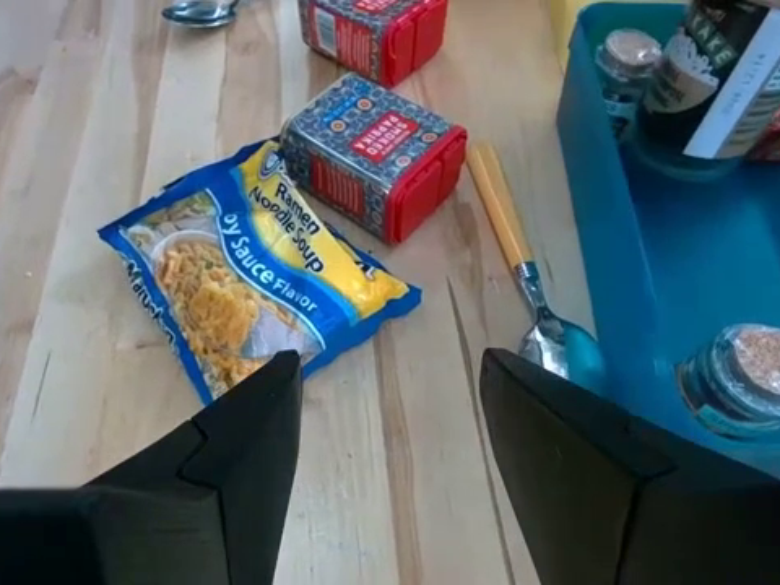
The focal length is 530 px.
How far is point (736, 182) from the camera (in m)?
0.317
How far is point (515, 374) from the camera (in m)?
0.092
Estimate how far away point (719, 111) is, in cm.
24.8
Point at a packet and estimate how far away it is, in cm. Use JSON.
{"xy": [255, 286], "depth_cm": 24.8}
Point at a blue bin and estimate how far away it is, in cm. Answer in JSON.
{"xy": [743, 249], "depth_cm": 29.2}
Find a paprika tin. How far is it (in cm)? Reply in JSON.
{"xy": [372, 148], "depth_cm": 27.8}
